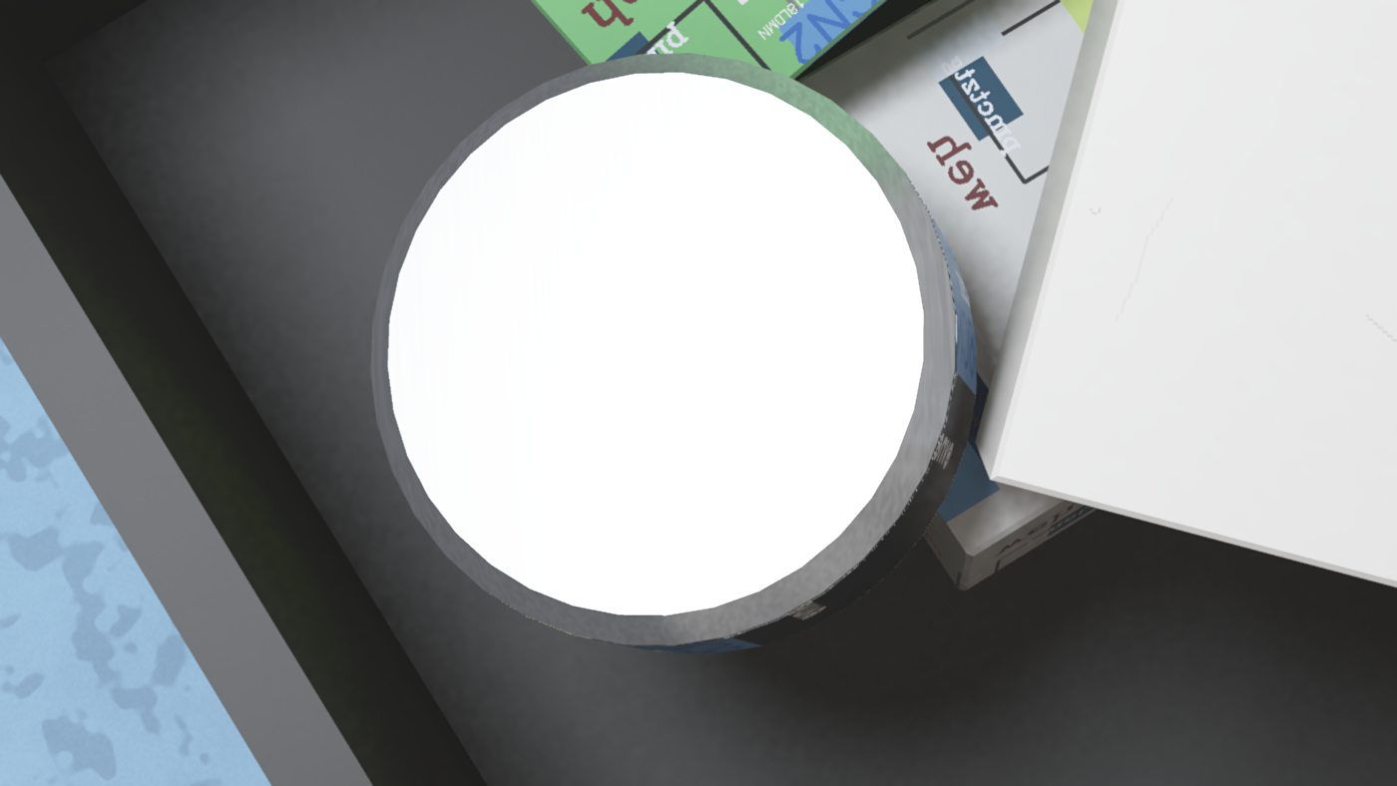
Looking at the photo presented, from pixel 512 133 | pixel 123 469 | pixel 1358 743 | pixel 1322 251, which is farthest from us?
pixel 1358 743

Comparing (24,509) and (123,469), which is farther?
(24,509)

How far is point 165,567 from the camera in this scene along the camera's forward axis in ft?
1.183

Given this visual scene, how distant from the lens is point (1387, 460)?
33.7 cm

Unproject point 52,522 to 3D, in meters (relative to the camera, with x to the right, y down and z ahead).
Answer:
(-0.127, 0.025, 0.532)

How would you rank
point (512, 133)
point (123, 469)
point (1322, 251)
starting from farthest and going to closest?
point (512, 133)
point (123, 469)
point (1322, 251)

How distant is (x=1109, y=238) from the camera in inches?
13.34

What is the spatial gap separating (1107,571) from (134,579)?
190 millimetres

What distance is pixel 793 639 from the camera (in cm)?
52.6

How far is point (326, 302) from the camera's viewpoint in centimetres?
53.4

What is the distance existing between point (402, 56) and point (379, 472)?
0.274ft

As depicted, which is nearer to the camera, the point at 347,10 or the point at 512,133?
the point at 512,133

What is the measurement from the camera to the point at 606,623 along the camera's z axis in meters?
0.376

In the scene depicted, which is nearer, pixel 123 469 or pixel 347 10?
pixel 123 469

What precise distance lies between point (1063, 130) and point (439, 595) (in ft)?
0.591

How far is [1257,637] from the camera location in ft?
1.725

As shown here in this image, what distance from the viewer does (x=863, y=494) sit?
0.369 m

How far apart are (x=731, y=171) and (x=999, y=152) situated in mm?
74

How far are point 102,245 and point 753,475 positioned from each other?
0.128m

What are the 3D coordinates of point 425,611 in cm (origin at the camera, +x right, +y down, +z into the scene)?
(-5.3, 4.3, 52.7)

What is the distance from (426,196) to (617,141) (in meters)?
0.030

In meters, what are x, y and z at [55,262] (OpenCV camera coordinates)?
(-0.087, -0.018, 0.367)

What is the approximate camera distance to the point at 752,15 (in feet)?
1.351
